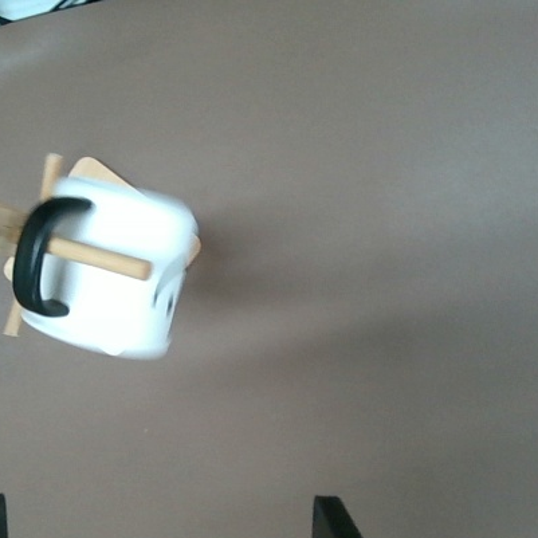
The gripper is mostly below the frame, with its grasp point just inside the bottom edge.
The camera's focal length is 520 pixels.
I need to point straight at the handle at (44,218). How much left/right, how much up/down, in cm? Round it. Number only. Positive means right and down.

-6, -11

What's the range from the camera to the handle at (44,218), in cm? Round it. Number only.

26

